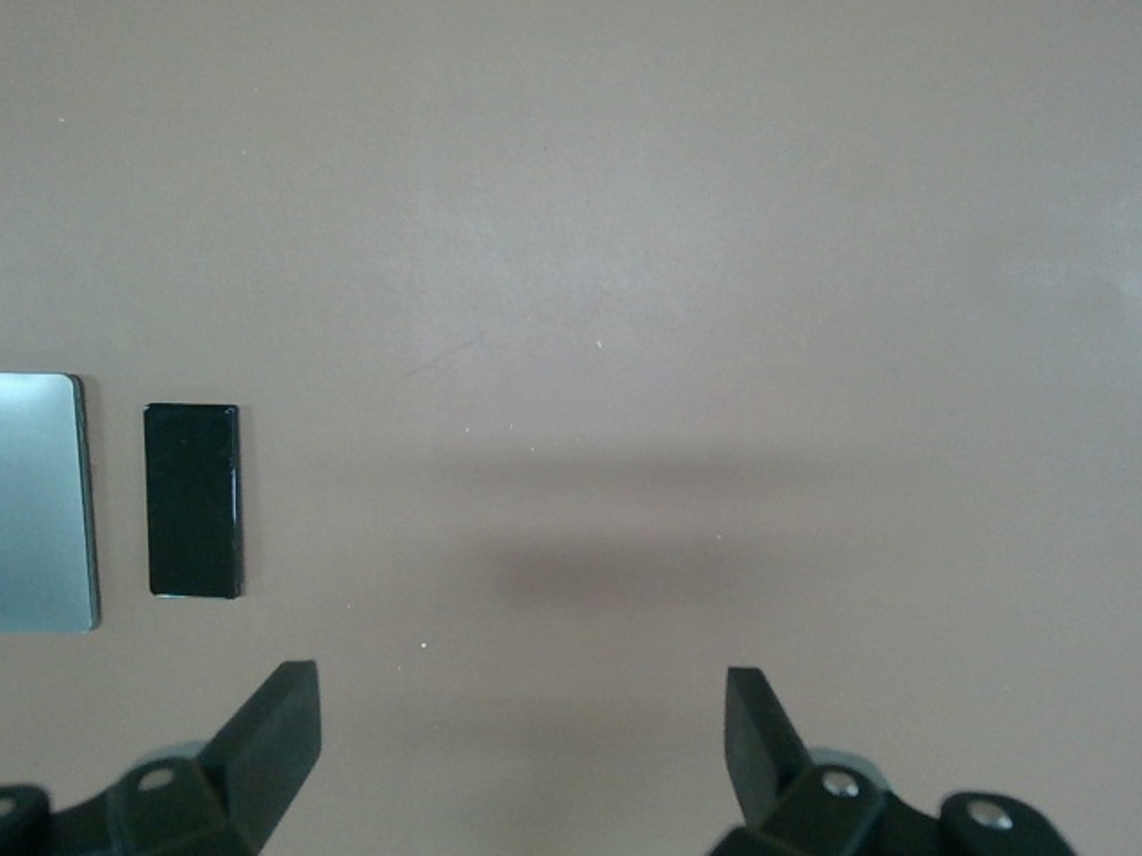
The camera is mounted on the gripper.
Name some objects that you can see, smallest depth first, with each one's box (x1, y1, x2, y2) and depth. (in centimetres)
1. black smartphone: [145, 403, 243, 599], 54.6 cm
2. silver tablet: [0, 373, 98, 633], 55.8 cm

